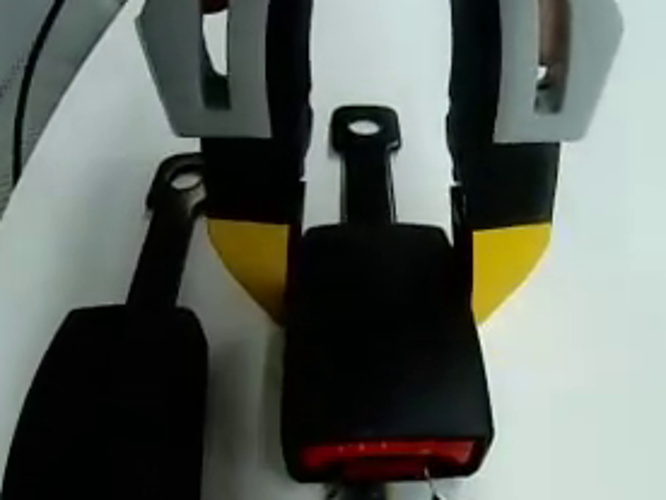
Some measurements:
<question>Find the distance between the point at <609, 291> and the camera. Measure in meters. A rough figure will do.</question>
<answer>Approximately 0.17m.</answer>
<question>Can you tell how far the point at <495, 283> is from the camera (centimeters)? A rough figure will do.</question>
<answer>Around 13cm.</answer>
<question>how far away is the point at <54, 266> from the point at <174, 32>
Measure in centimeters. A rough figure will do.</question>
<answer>roughly 13cm</answer>
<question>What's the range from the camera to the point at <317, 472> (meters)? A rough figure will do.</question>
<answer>It's about 0.11m away.</answer>
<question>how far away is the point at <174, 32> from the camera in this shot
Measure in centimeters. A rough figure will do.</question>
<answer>Somewhere near 9cm.</answer>
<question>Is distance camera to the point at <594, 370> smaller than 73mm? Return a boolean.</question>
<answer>false</answer>
